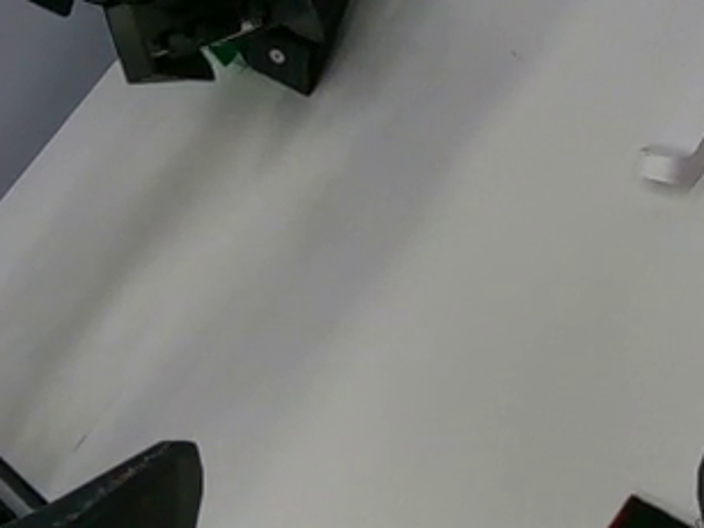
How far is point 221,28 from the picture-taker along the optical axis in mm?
580

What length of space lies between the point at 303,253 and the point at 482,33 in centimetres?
20.7

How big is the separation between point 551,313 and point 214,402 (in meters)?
0.23

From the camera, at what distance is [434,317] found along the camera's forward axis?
21.40 inches

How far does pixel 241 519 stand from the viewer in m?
0.53

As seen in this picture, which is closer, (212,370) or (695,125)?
(695,125)

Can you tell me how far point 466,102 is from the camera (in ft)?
2.06

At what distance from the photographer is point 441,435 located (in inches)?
19.61

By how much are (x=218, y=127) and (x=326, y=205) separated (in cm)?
15.5

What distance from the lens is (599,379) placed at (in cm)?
46.8

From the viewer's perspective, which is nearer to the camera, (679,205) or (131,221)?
(679,205)

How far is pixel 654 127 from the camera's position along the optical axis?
53.9 cm

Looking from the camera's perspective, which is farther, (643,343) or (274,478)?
(274,478)

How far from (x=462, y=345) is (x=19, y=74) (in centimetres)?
55.2

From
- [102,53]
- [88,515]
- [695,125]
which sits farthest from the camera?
[102,53]

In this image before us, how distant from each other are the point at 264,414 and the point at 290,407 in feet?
0.06

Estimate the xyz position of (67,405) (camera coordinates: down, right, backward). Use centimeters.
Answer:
(10.2, -20.1, -66.2)

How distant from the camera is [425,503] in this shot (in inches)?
18.89

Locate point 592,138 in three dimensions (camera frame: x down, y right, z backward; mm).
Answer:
(-78, 152, -559)

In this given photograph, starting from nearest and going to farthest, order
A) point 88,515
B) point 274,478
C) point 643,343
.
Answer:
point 88,515 → point 643,343 → point 274,478

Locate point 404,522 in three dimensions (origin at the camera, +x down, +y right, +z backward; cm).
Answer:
(14.0, 2.9, -48.0)

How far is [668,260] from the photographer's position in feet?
1.59

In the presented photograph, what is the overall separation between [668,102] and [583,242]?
108 millimetres
